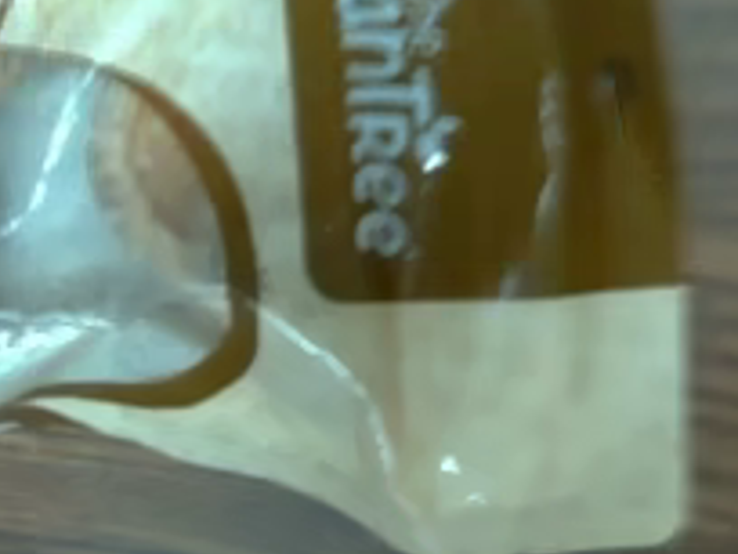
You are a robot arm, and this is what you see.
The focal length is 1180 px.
How far back from the lens is the point at x=157, y=378? (Unit: centimetres) Number only. 20.9
Depth of the point at x=450, y=356 from the viewer? (Unit: centimetres) Number only. 19.8
What's nearer the camera in this picture, the point at x=85, y=541 or the point at x=359, y=59? point at x=359, y=59
